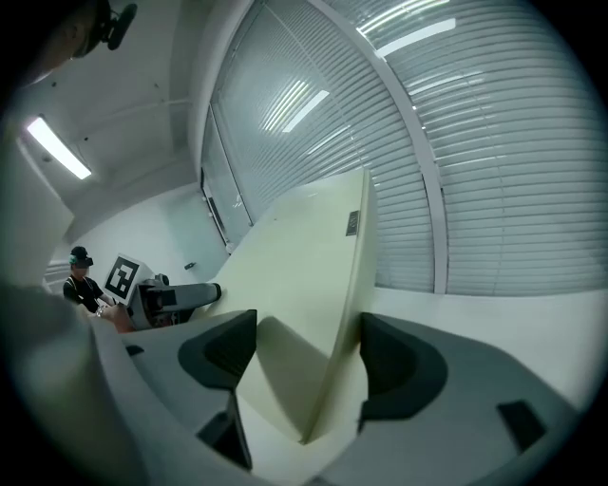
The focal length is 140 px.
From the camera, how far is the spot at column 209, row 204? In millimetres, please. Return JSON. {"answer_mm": 2520}
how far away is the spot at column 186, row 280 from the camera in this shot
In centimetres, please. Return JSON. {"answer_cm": 220}
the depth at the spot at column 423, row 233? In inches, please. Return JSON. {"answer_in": 13}
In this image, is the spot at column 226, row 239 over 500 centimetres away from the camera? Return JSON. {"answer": false}
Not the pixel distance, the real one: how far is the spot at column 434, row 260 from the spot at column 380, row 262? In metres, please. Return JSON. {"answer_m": 0.18}
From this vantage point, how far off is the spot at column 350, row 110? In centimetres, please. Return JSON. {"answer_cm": 32}
